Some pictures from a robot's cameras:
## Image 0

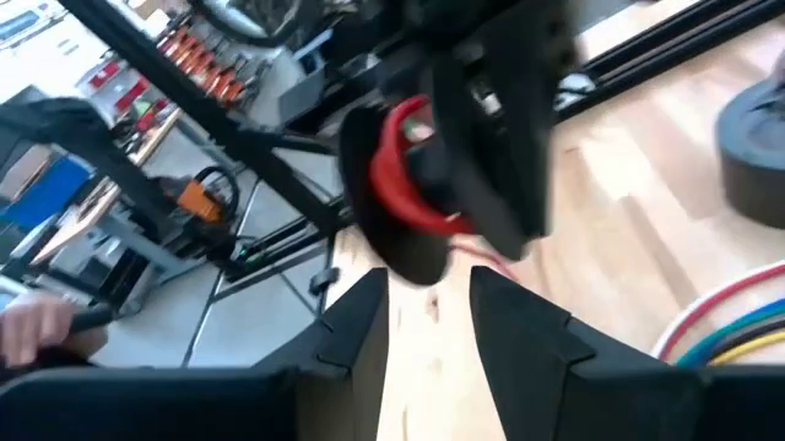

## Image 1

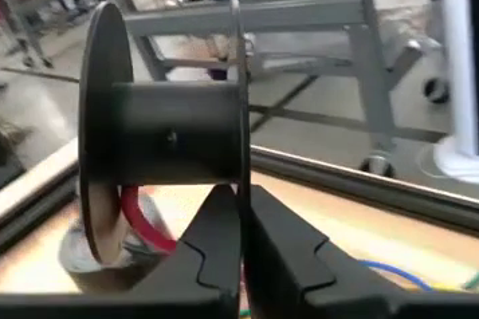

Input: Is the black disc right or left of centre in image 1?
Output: left
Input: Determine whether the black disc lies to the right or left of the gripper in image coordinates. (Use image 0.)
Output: right
